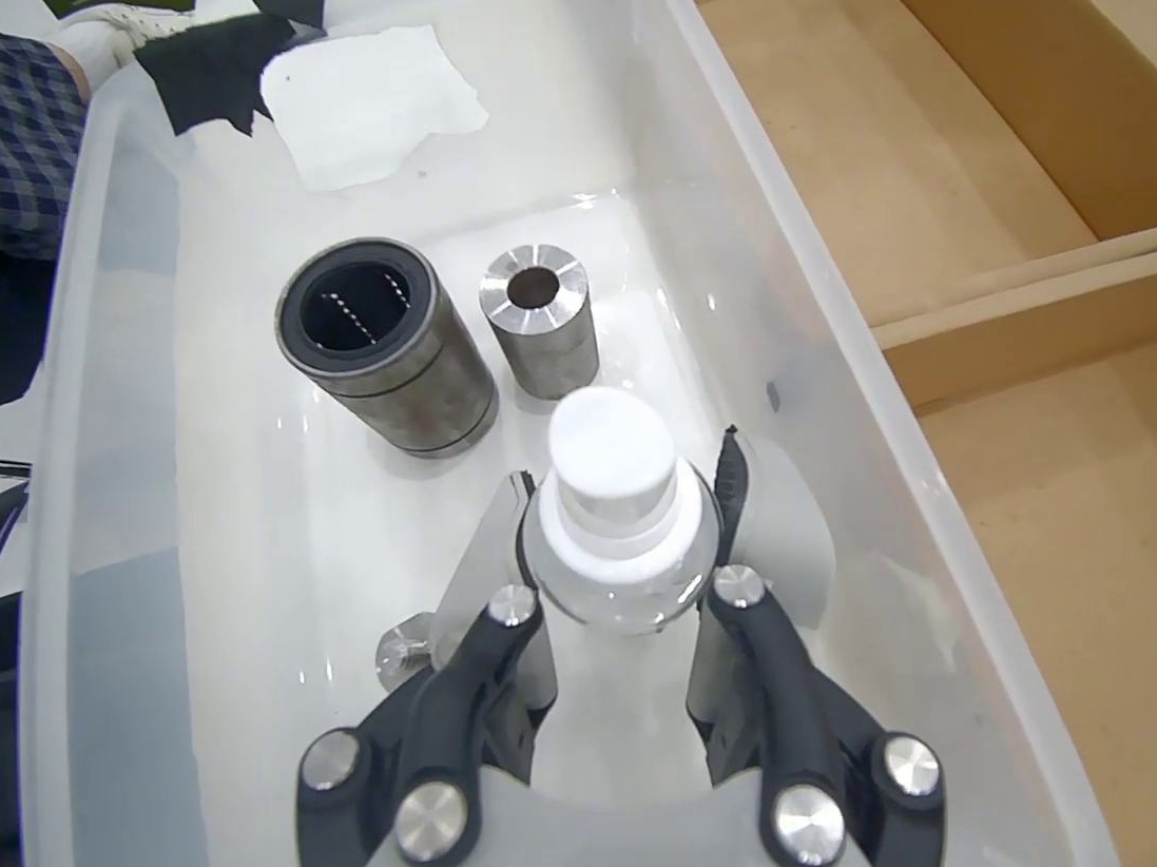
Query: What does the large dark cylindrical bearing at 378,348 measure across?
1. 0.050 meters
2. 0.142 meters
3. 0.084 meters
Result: 1
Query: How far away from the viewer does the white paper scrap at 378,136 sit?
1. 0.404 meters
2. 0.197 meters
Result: 2
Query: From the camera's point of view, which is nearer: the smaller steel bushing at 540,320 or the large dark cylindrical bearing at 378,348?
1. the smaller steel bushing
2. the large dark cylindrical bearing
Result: 2
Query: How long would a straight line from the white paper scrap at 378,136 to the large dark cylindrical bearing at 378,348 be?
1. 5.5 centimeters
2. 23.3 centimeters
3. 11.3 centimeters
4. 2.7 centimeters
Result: 3
